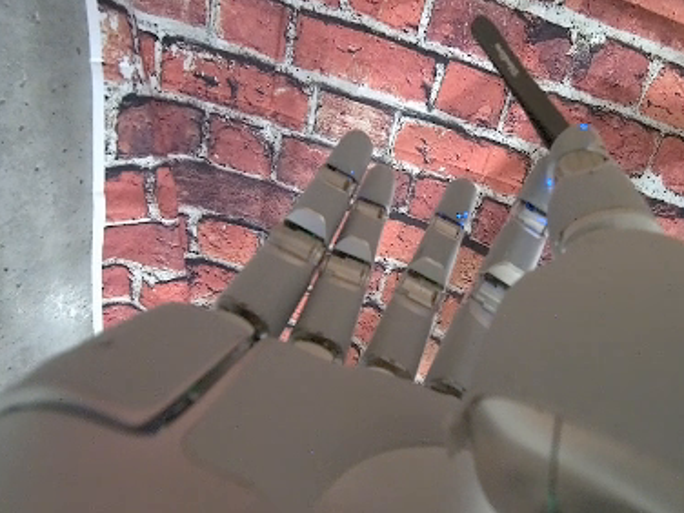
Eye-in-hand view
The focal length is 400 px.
<question>From the camera, how far is the surface at column 31, row 17?</question>
<answer>18 inches</answer>
<question>How far into the scene is the surface at column 583, row 6, counting from the camera?</question>
<answer>18 inches</answer>
<question>For this image, determine the depth of the surface at column 433, row 193.</question>
<answer>22 inches</answer>
<question>What distance separates the surface at column 164, row 259 from the surface at column 433, row 193?</question>
<answer>14 inches</answer>
<question>For this image, determine the depth of the surface at column 150, row 261.</question>
<answer>22 inches</answer>
<question>I'm wondering how far the surface at column 150, row 261 is from the surface at column 583, row 6.</question>
<answer>23 inches</answer>
<question>distance camera the surface at column 428, row 79</question>
<answer>20 inches</answer>
<question>Can you tell how far the surface at column 652, row 195 is from the camera?</question>
<answer>18 inches</answer>
